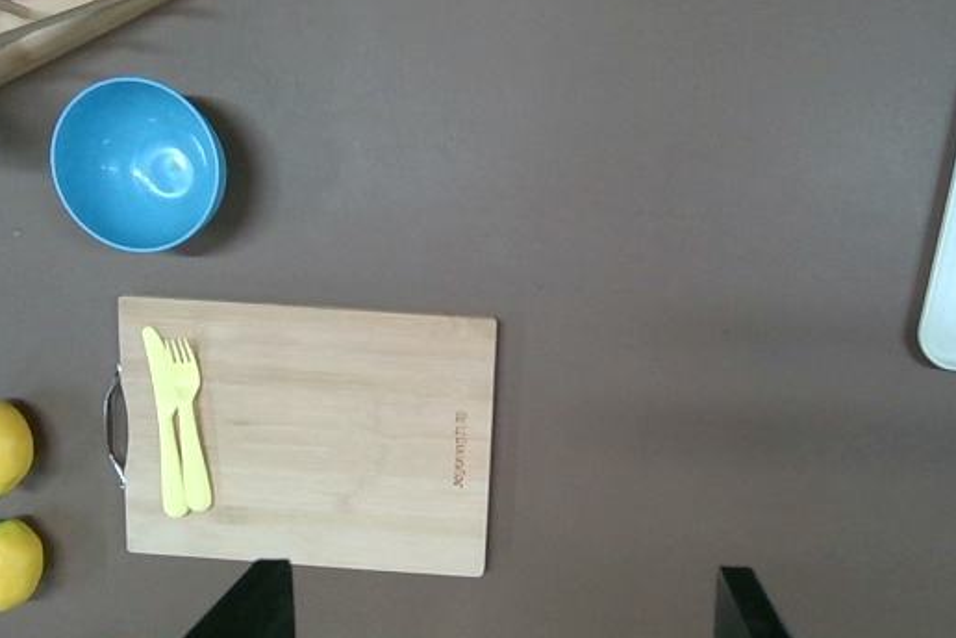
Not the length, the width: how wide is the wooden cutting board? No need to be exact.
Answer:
0.33 m
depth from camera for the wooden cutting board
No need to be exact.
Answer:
0.64 m
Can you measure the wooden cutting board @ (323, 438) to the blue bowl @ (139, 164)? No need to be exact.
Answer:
0.28 m
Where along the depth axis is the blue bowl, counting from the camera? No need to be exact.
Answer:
0.60 m
